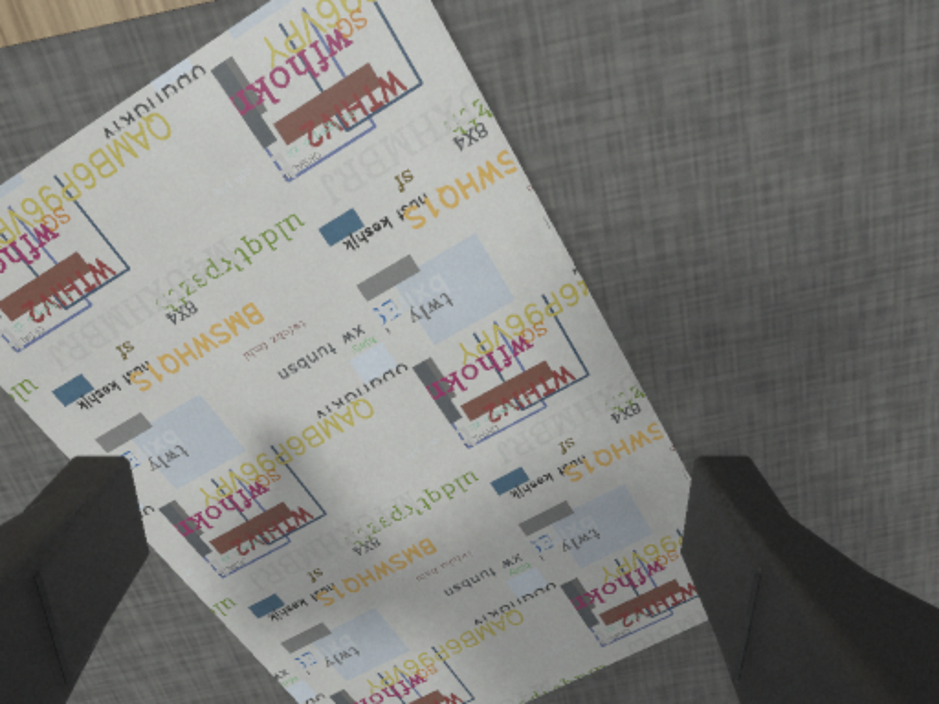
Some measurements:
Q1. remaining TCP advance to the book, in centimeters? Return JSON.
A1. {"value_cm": 5}

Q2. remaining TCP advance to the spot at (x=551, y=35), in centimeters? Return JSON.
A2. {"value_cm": 7}

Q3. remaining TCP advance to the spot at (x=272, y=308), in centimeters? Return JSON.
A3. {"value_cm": 5}

